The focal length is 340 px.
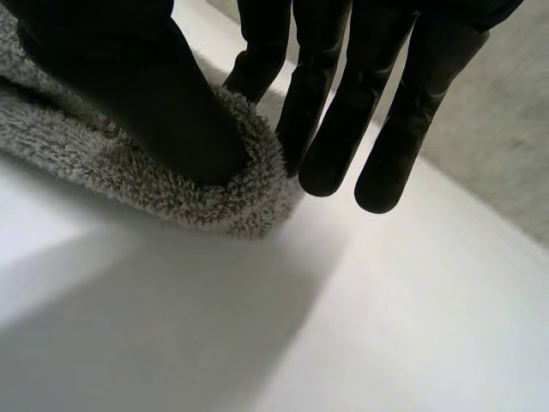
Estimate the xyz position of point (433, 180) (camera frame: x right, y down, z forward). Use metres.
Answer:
(0.277, -0.038, 0.575)

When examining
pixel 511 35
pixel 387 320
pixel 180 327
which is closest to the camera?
pixel 180 327

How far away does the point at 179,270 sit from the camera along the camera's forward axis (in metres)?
0.25

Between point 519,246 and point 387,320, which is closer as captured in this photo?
point 387,320

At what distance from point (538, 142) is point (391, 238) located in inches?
13.82

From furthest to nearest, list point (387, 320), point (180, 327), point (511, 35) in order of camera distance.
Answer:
point (511, 35)
point (387, 320)
point (180, 327)

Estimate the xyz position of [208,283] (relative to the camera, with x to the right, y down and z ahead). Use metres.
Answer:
(-0.047, 0.060, 0.253)

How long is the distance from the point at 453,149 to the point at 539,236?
208 millimetres

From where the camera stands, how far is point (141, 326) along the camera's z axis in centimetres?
21.2

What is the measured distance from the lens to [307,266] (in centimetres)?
31.0

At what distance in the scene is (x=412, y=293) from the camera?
1.137 feet

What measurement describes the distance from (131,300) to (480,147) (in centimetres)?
60.1

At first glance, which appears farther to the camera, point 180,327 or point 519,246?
point 519,246

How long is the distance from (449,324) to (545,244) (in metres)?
0.39

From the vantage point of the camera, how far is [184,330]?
0.22 m

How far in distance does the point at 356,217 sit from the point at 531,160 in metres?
0.37

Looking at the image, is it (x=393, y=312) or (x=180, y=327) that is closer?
(x=180, y=327)

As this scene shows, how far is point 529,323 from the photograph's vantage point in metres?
0.39

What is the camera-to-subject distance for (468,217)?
53.2 centimetres

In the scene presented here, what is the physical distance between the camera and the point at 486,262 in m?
0.46

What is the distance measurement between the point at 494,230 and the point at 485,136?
160 millimetres

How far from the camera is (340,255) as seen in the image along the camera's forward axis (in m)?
0.34

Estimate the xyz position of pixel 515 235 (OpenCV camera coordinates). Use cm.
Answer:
(41.0, 5.5, 56.3)
